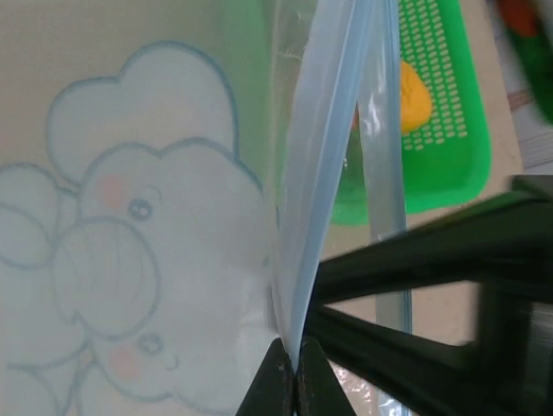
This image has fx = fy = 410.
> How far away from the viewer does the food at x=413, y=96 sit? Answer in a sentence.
The depth of the food at x=413, y=96 is 395 millimeters.
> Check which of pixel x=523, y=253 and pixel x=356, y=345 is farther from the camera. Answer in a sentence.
For pixel x=523, y=253 versus pixel x=356, y=345, the deeper object is pixel x=356, y=345.
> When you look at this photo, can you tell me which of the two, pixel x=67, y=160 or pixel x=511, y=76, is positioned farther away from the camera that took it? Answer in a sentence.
Of the two, pixel x=67, y=160 and pixel x=511, y=76, the farther is pixel x=511, y=76.
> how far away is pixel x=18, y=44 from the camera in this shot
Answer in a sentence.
From where the picture was taken, pixel x=18, y=44 is about 286 millimeters away.
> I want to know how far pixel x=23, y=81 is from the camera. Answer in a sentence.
Pixel x=23, y=81 lies at roughly 284 millimeters from the camera.
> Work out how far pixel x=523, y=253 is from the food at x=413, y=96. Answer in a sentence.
From pixel x=523, y=253 to the food at x=413, y=96 it is 331 millimeters.
